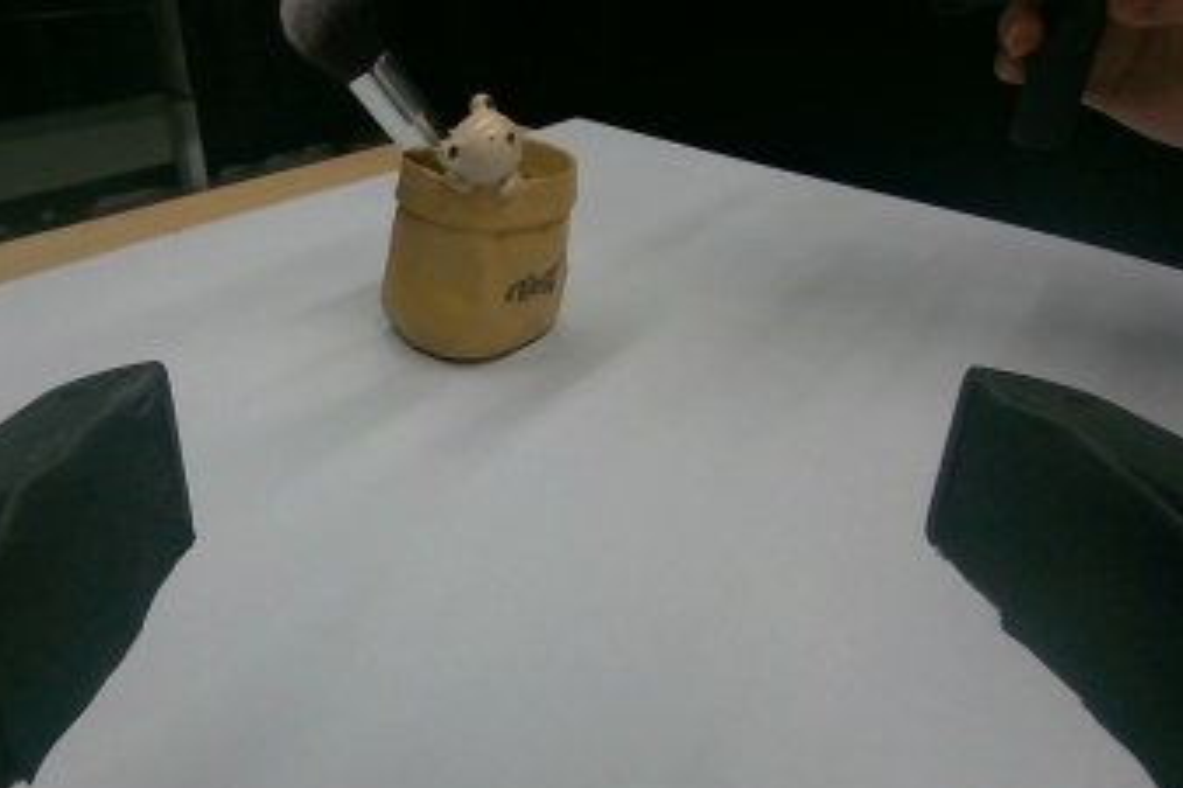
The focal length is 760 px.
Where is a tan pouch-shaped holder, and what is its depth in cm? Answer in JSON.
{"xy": [474, 264], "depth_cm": 30.6}
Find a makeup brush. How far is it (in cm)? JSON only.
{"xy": [358, 54], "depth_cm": 28.1}
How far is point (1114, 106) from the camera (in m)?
0.342
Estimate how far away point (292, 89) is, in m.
2.187
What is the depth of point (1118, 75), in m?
0.336
